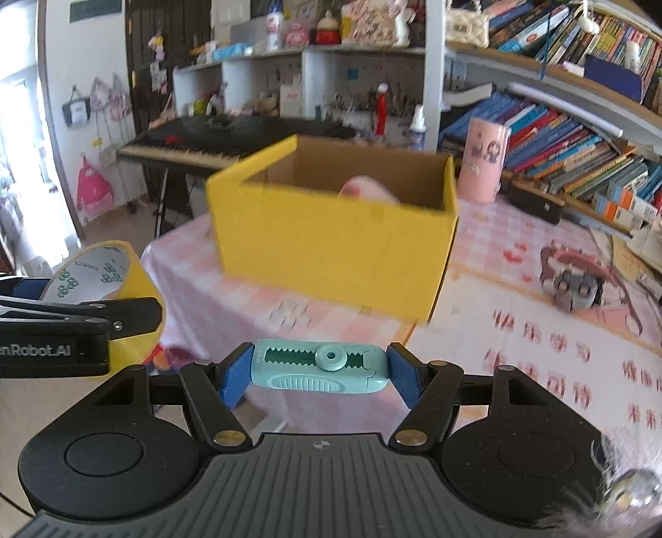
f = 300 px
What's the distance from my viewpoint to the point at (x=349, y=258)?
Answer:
27 cm, roughly.
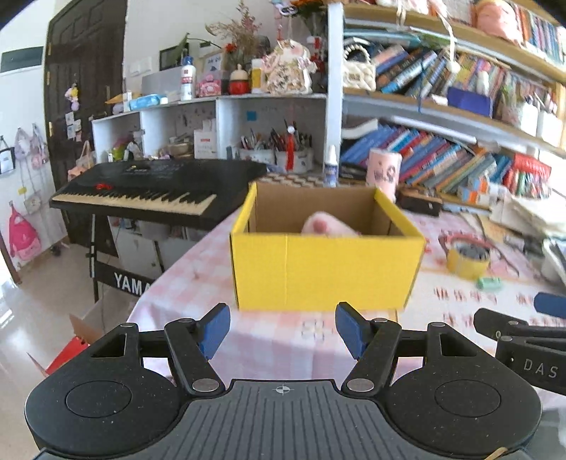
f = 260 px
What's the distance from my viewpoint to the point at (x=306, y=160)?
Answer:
93 cm, roughly.
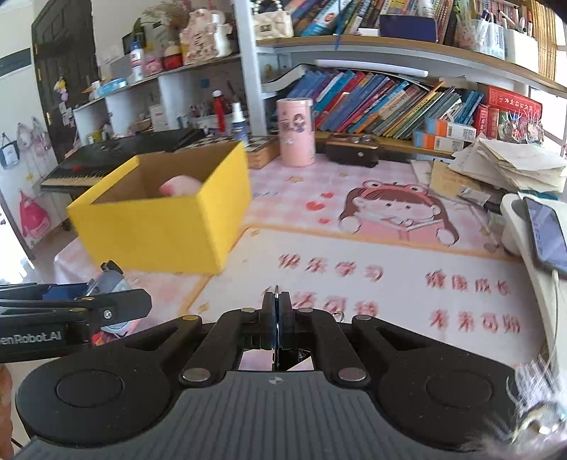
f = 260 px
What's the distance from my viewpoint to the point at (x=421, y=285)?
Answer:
28 cm, roughly.
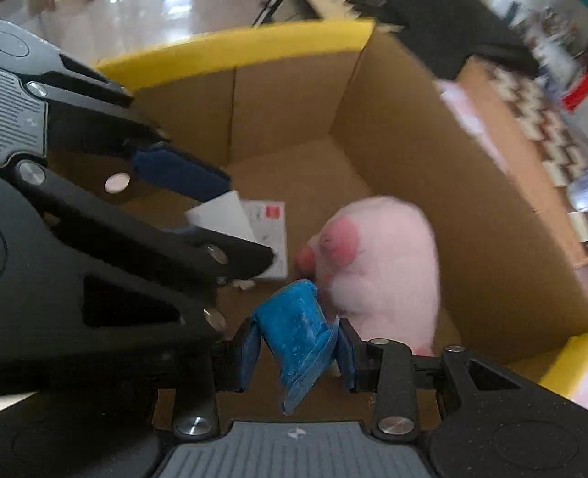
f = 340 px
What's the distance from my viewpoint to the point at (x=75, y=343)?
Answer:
5 cm, roughly.
